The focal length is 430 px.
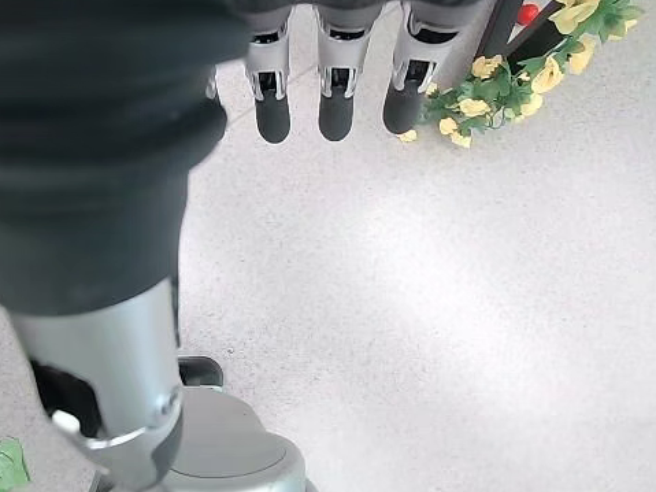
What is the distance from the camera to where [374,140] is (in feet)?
2.097

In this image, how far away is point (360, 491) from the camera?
1.765 ft

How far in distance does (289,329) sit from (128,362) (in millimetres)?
499

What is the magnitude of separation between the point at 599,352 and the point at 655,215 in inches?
9.13

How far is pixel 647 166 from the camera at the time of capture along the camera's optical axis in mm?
721

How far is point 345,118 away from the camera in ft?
0.638

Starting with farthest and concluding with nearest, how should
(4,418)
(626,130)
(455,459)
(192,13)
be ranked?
(626,130)
(455,459)
(4,418)
(192,13)

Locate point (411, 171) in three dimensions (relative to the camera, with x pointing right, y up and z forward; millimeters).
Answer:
(118, 107, 640)

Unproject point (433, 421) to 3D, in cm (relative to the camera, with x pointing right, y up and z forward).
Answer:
(13.1, -22.3, 57.5)

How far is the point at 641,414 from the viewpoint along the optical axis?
0.634 meters

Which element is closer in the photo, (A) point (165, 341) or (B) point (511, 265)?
(A) point (165, 341)

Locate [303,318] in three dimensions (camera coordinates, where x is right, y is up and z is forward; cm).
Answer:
(-3.3, -9.5, 56.3)

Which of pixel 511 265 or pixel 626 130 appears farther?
pixel 626 130

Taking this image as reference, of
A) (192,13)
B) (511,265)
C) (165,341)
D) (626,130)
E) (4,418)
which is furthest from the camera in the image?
(626,130)

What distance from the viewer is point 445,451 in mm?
571

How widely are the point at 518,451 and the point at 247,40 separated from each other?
65.5 cm

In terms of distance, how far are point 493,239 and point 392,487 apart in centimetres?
35.5

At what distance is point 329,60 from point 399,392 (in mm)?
490

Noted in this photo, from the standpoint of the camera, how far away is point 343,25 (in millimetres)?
141

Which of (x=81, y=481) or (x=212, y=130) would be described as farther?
(x=81, y=481)

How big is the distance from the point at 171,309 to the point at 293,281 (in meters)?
0.501

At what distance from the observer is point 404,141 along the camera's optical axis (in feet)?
2.128

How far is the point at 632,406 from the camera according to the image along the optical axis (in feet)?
2.080
